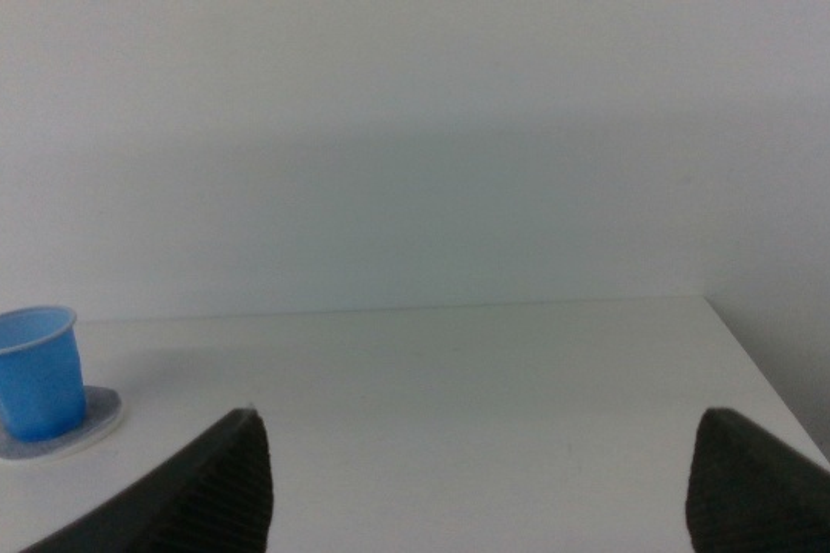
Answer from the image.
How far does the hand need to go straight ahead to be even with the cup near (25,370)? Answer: 0.307 m.
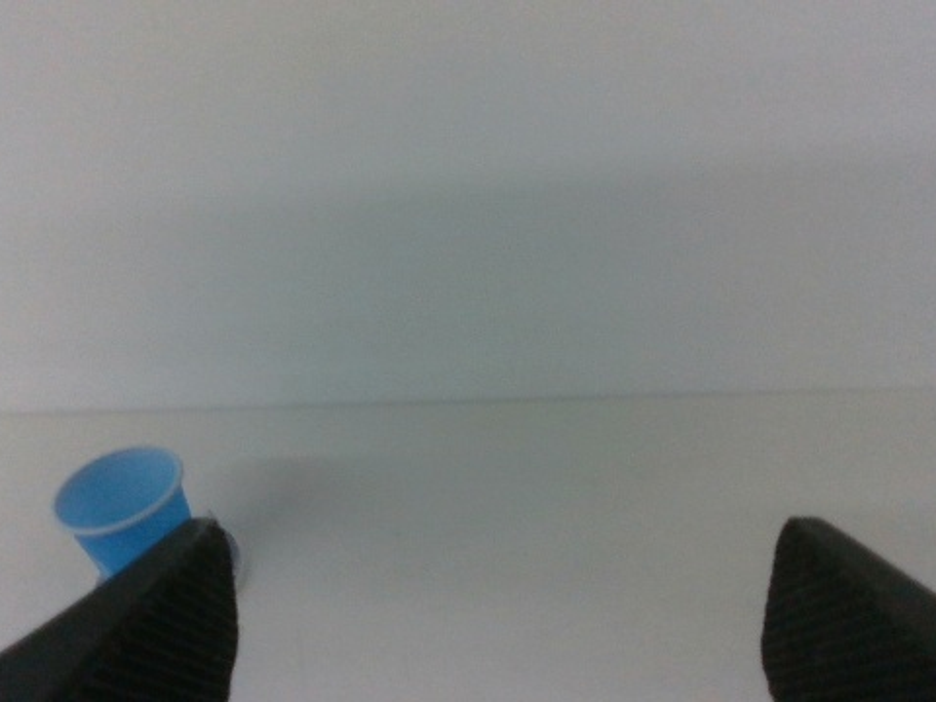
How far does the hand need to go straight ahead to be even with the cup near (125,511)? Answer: 0.348 m.
